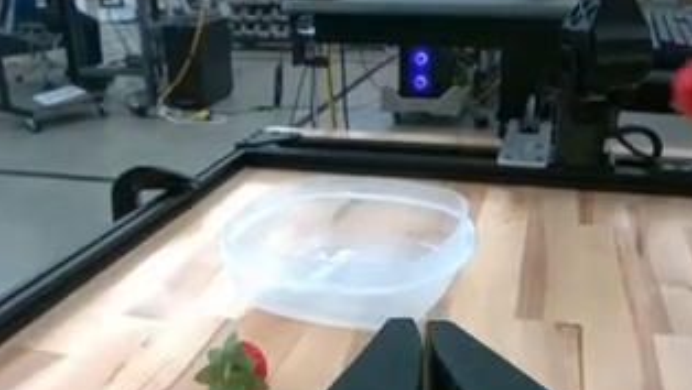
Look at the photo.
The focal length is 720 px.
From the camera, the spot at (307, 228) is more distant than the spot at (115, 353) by 16.0 centimeters.
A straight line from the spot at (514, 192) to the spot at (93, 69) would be 390.2 centimeters long.
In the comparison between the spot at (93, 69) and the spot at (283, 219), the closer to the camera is the spot at (283, 219).
